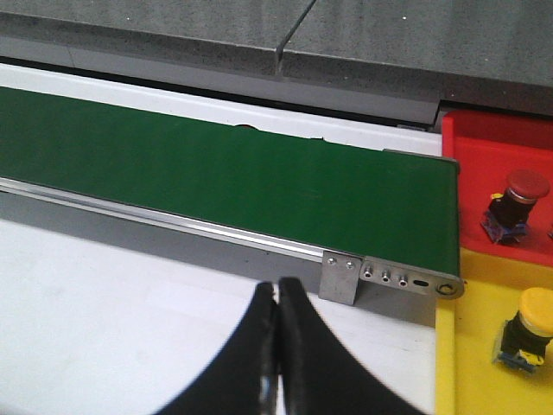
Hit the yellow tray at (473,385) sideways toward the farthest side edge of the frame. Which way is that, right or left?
Left
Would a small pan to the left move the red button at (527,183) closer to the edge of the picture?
Yes
